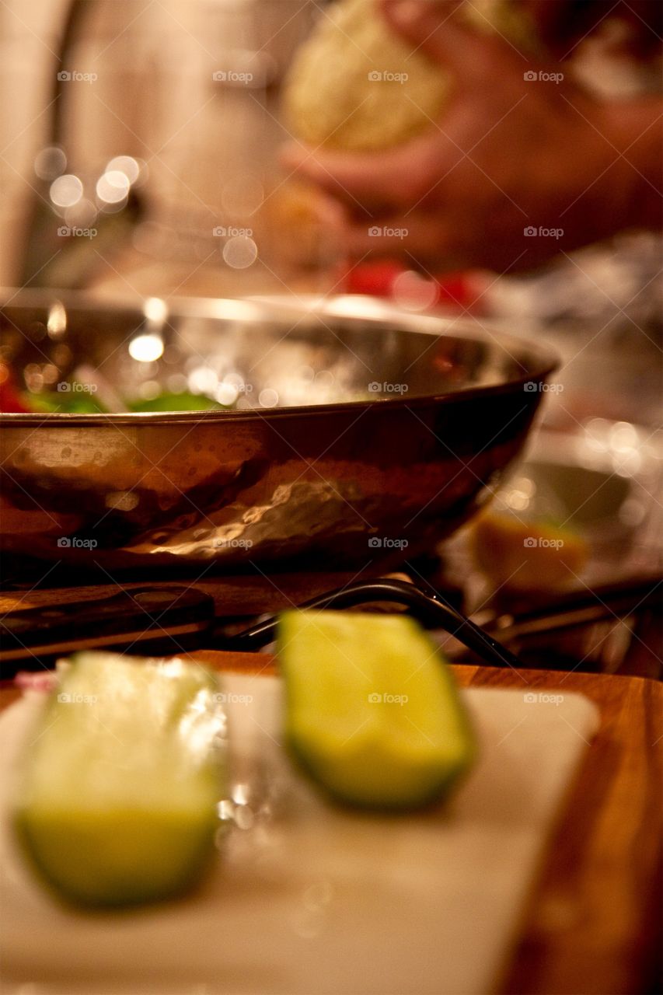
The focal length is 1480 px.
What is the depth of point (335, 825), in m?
0.353
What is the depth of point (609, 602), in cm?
48.8
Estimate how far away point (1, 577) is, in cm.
45.4
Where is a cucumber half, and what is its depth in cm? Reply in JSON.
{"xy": [123, 780], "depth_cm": 34.3}
